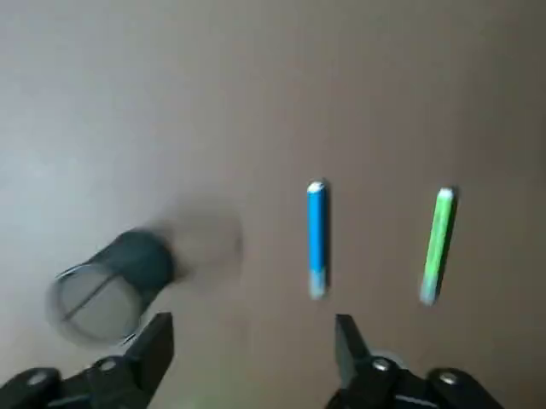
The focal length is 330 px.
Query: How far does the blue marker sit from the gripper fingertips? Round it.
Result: approximately 9 in
